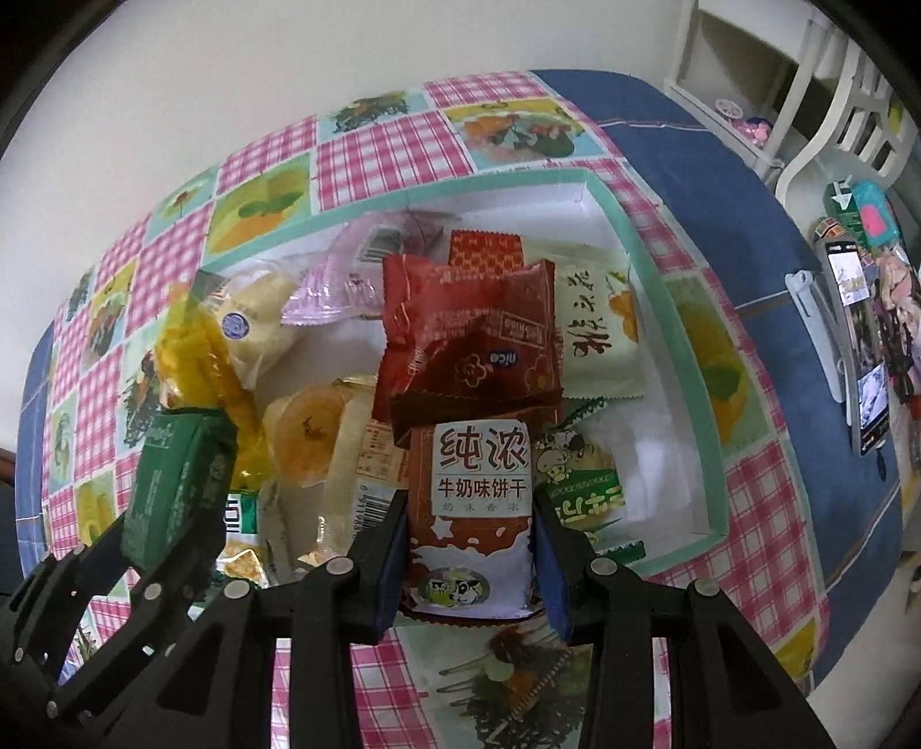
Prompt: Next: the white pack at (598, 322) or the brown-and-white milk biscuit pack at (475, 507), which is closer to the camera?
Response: The brown-and-white milk biscuit pack

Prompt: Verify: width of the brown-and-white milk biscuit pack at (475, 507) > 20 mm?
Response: Yes

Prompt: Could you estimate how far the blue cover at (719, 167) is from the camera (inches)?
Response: 8.9 in

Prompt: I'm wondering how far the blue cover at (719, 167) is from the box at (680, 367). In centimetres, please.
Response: 27.8 cm

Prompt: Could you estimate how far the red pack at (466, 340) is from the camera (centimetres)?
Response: 11.8 cm

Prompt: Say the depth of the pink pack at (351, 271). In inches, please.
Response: 5.5 in

